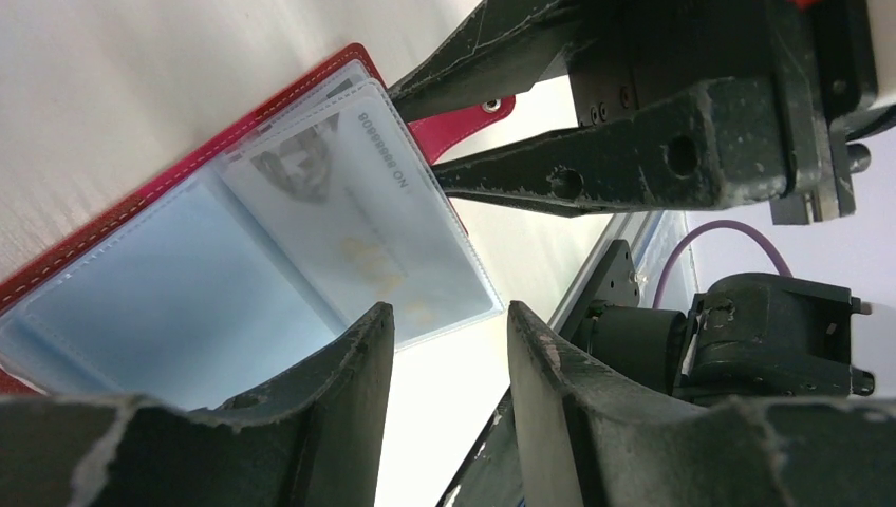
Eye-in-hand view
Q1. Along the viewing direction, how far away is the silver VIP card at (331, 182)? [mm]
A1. about 139 millimetres

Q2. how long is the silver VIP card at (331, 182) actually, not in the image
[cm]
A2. about 8.6 centimetres

